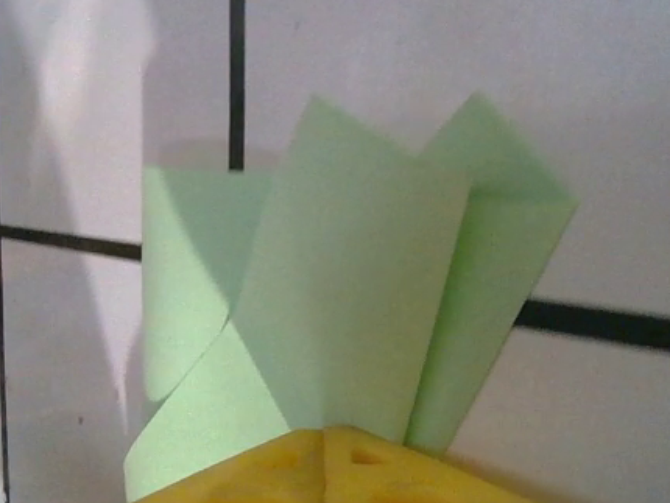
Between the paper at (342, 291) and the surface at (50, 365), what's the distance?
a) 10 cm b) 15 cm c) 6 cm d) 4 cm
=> a
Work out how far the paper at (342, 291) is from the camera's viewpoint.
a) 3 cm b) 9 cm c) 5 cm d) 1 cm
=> b
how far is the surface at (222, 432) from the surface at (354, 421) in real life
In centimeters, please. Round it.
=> 3 cm.
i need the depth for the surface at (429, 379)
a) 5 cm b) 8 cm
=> b
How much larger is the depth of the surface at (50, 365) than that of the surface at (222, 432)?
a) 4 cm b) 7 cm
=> a
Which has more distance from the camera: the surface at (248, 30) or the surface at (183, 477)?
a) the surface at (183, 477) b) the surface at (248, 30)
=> a
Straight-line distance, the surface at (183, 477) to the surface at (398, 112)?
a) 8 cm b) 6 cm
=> a
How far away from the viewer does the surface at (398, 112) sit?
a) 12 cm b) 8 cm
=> b
